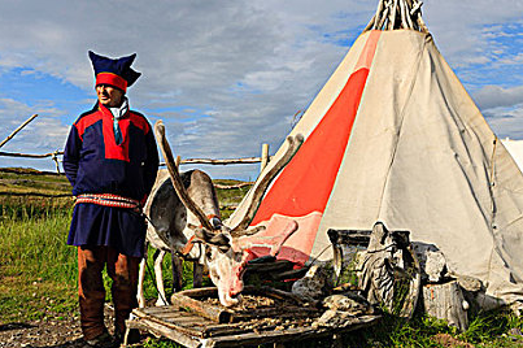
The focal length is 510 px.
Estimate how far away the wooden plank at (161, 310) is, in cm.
382.8
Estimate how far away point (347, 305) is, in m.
3.969
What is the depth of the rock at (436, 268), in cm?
447.7
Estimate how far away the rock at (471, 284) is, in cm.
471.9
